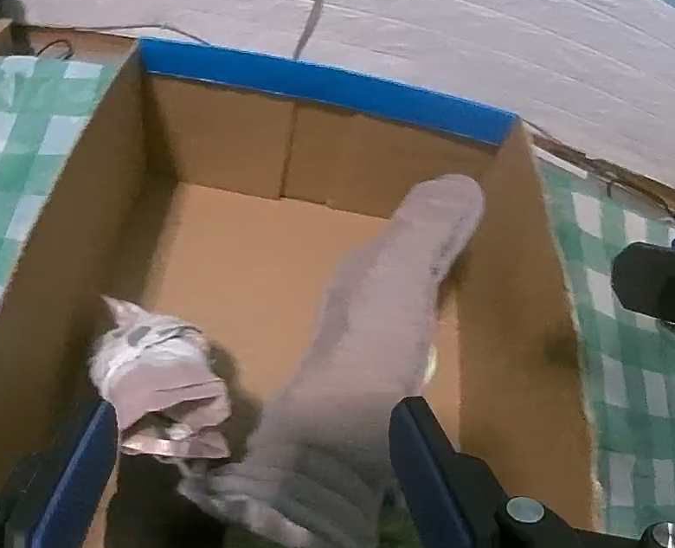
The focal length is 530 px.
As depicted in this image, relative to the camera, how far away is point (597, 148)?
3.306 ft

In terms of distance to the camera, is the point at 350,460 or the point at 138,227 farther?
the point at 138,227

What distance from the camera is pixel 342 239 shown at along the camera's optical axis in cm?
35.6

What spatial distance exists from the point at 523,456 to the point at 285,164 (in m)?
0.223

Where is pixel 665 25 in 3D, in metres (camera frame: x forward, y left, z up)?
(0.739, -0.603, 0.424)

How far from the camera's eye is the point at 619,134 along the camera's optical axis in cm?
96.8

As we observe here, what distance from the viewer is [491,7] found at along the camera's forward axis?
78.9cm

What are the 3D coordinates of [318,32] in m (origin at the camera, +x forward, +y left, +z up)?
(0.875, 0.022, 0.426)

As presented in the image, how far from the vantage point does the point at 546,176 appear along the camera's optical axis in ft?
1.351

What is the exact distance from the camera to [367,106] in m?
0.293

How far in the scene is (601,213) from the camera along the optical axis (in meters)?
0.408

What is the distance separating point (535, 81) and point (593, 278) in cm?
66.4

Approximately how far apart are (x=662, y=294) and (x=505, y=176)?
182mm

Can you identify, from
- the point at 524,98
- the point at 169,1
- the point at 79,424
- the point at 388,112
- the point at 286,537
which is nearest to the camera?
the point at 79,424

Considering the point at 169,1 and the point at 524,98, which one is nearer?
the point at 169,1

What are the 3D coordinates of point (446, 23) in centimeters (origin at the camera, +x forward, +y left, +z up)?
(83.1, -20.0, 42.3)

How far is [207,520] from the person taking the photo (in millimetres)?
209

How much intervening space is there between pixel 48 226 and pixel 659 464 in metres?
0.416

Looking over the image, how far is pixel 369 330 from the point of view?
21.7 cm

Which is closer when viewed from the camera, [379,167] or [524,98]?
[379,167]

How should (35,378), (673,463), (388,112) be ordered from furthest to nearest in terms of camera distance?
1. (673,463)
2. (388,112)
3. (35,378)

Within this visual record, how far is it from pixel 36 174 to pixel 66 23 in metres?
0.759

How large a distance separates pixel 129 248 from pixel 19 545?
27.1 centimetres
